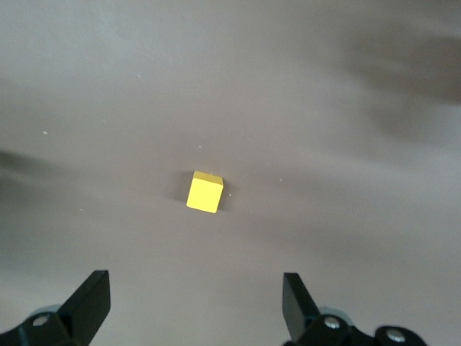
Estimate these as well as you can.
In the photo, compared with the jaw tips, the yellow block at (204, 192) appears higher.
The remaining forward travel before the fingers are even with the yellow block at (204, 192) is 31.2 centimeters.
